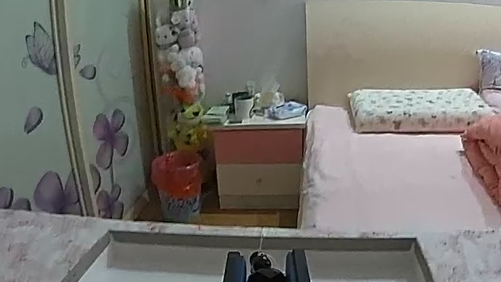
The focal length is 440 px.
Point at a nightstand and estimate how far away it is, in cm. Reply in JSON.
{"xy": [257, 153], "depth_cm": 213.5}
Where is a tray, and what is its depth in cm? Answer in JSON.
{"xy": [382, 275], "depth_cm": 40.6}
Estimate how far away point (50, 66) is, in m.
1.496
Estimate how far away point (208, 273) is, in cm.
43.0
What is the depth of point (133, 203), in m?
2.209
